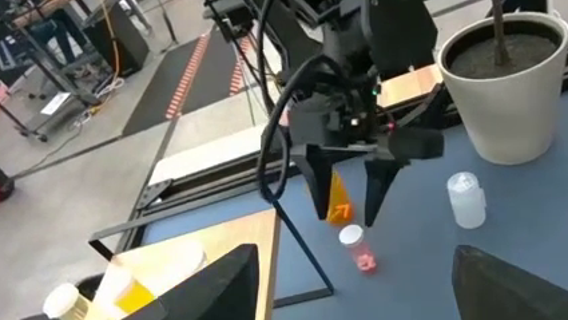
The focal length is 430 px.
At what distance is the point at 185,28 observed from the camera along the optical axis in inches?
174.51

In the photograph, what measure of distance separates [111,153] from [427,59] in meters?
3.14

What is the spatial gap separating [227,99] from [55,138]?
1861mm

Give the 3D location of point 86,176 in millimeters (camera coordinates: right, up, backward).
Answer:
(-1359, -116, -3093)

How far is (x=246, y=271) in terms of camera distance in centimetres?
9.1

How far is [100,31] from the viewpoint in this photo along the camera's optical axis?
4.07 meters

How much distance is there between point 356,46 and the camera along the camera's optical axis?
0.38 metres

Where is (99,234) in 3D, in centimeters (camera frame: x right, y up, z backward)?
(-19.8, -8.1, -47.7)

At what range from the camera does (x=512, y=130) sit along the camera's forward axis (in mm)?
464

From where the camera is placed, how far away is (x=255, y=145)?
77.7 cm

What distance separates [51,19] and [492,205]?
4.49 metres

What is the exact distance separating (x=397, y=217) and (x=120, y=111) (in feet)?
11.60

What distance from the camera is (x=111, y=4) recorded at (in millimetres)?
4166

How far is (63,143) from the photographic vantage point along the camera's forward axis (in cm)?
374.3

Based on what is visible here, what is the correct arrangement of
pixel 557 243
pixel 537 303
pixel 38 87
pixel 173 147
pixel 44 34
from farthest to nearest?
pixel 38 87
pixel 44 34
pixel 173 147
pixel 557 243
pixel 537 303

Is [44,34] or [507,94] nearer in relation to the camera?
[507,94]

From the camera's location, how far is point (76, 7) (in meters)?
4.20

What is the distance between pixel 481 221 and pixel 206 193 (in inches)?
17.21

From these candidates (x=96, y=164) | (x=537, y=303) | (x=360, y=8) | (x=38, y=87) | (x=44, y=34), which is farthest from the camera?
(x=38, y=87)

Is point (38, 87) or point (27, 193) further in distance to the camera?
point (38, 87)

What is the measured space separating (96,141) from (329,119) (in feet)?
11.19

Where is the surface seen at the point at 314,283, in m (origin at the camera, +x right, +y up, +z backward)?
(0.037, -0.147, -0.508)

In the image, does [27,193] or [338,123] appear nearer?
[338,123]
